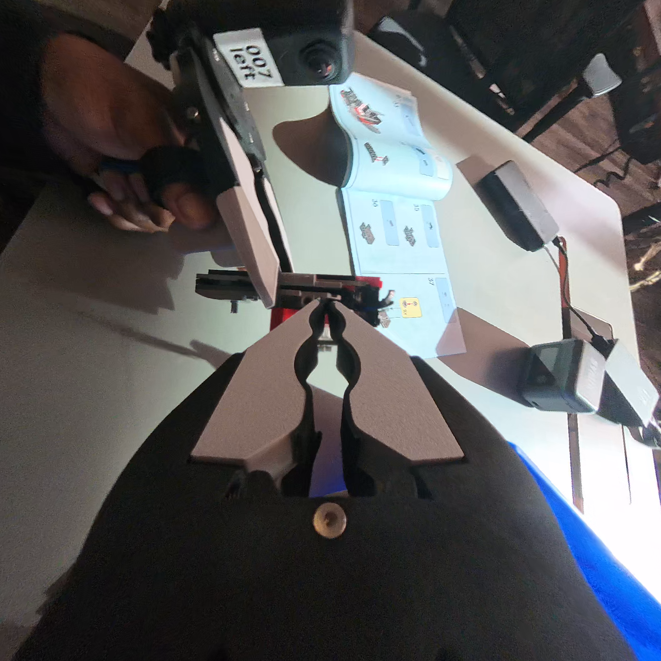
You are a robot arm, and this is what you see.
From this vantage point, how far off is the spot at pixel (655, 284)?
230.0 cm

How much distance separates the camera from the spot at pixel (620, 119)?
87.1 cm

The spot at pixel (390, 189) and the spot at pixel (101, 242): which one is nearer to the camera?
the spot at pixel (101, 242)

Tell me how far into the scene the spot at pixel (310, 208) sits, measured from the camera.
28.9 cm

